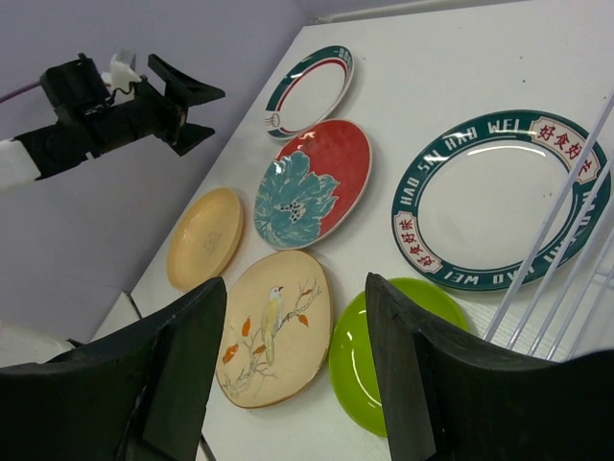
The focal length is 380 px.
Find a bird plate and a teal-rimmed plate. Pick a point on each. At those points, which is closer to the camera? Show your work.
Bird plate: at (278, 327), depth ≈ 48.8 cm
Teal-rimmed plate: at (310, 91), depth ≈ 69.6 cm
Depths: 48.8 < 69.6
Answer: bird plate
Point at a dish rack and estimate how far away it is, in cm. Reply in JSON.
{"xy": [574, 324], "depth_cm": 29.9}
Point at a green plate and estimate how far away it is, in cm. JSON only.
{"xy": [350, 359], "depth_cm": 40.2}
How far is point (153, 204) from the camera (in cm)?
80.2
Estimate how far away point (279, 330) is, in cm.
48.4
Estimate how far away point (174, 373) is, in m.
0.091
